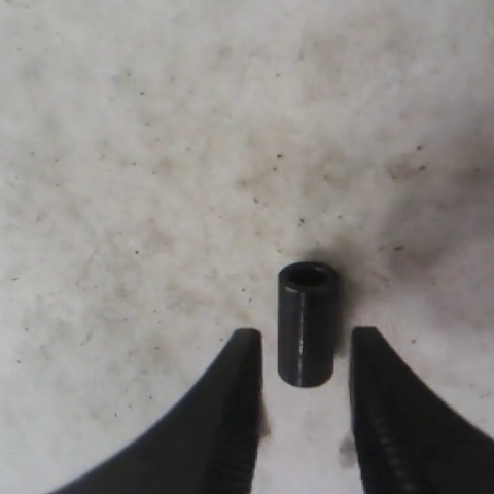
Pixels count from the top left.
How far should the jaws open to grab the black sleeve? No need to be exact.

Around 0.02m.

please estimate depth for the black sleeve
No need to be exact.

Around 0.15m.

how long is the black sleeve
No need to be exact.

Around 0.04m.

